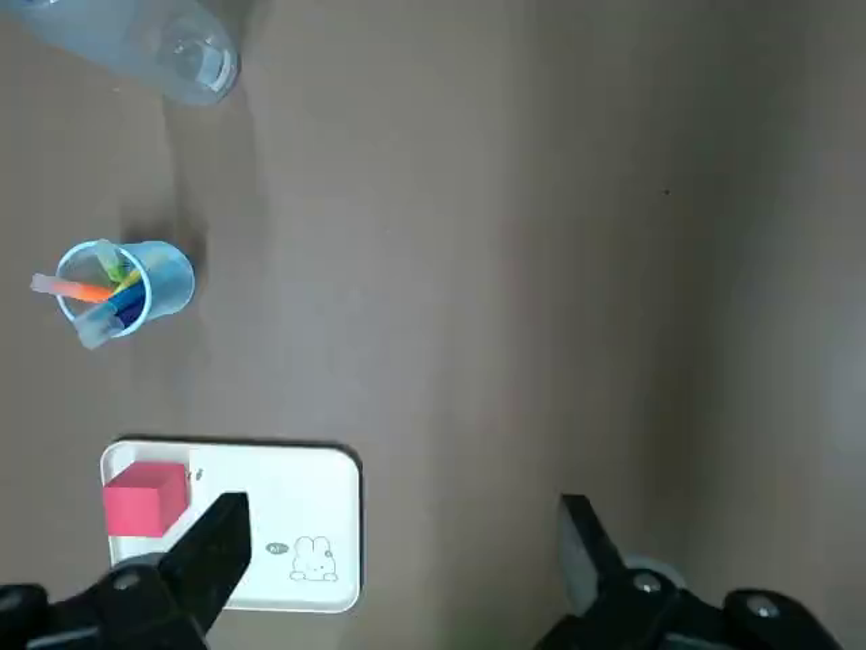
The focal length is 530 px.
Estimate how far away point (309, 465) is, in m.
0.617
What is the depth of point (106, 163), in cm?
55.2
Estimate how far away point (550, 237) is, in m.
0.563
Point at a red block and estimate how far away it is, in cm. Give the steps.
Location: (145, 500)
Endpoints: (146, 462), (146, 536)
Apparent span = 536 − 462 = 74 px
Actual span ≈ 8.3 cm
Distance from the camera = focal length × actual span / apparent span = 530 × 8.3 / 74 = 59.4 cm
